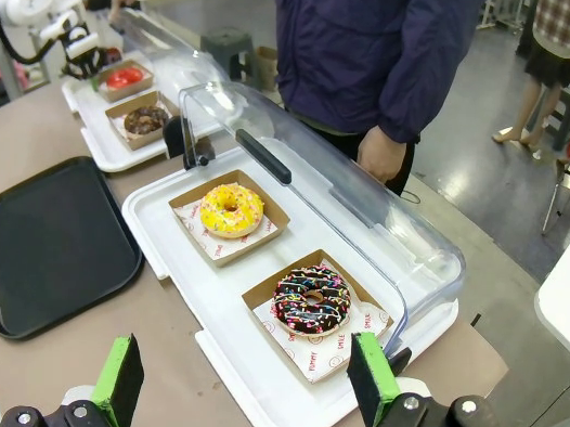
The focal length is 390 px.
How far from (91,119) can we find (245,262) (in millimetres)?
532

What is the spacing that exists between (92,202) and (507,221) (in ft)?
5.67

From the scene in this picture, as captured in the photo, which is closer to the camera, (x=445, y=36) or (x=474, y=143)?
(x=445, y=36)

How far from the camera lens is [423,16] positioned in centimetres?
47.5

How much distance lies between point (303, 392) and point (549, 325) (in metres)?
0.38

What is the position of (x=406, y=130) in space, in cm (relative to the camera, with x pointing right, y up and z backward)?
(18.5, 12.5, -56.6)

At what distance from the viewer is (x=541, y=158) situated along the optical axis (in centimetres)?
199.4

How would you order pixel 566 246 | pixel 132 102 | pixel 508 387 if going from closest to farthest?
pixel 132 102 < pixel 508 387 < pixel 566 246

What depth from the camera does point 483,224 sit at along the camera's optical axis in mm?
1639

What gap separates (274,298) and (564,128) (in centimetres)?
236.9

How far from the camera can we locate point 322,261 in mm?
510

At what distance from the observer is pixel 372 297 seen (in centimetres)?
47.0

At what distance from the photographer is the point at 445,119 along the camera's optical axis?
2222 mm

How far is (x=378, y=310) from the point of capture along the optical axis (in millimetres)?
466

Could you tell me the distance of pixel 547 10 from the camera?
136.4 centimetres

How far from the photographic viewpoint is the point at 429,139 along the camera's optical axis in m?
2.07

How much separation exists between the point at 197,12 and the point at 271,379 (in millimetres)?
1654

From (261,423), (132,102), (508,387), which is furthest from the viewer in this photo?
(508,387)

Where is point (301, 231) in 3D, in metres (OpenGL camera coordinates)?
(0.025, -0.026, -0.572)

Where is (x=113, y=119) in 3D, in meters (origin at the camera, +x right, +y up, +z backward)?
(-0.373, 0.206, -0.783)

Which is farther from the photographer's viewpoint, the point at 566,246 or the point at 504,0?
the point at 504,0

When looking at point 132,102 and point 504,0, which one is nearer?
point 132,102

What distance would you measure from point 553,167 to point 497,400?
1.53 m
